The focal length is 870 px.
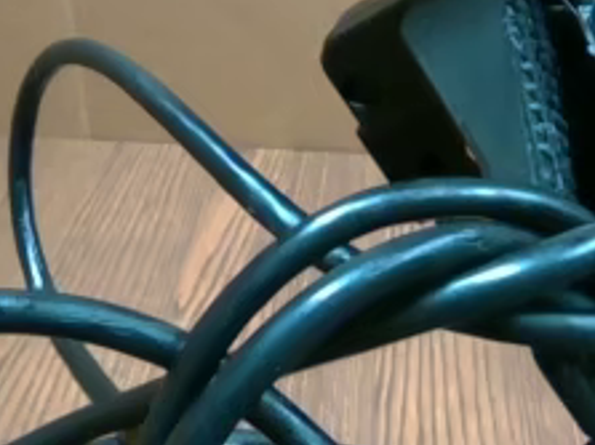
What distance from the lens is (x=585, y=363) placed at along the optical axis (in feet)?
0.344

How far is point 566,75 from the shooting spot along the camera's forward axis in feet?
0.434

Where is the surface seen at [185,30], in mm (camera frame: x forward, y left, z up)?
(830, 110, 186)

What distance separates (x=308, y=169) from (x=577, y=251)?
0.777 meters

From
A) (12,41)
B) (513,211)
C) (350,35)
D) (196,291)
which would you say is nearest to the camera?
(513,211)

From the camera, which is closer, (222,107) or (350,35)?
(350,35)

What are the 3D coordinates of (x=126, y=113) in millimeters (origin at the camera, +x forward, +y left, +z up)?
(890, 179, 114)

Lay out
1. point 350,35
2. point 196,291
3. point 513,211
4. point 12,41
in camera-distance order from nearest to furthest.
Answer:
point 513,211 → point 350,35 → point 196,291 → point 12,41

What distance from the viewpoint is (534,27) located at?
13.7 centimetres

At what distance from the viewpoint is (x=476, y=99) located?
131 millimetres

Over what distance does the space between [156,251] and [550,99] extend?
0.650 meters

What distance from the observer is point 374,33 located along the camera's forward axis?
0.163m

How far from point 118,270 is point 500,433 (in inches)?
13.00

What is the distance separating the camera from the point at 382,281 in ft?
0.289

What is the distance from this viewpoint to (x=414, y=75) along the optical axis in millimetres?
165

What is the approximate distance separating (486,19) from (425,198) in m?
0.053

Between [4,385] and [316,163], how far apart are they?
1.268ft

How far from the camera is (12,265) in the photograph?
2.417 ft

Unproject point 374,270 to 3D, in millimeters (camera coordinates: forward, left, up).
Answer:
(88, -7, -5)

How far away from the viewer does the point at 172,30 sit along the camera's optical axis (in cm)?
83.2

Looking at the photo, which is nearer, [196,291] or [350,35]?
[350,35]

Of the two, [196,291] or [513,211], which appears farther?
[196,291]

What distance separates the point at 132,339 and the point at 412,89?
0.086 metres
